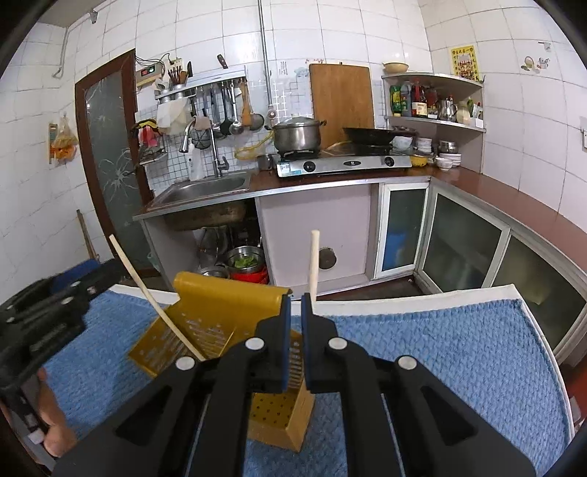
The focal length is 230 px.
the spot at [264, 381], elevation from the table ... 8.1 inches
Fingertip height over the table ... 7.1 inches
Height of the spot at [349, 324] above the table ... 0.0 inches
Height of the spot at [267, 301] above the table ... 6.3 inches
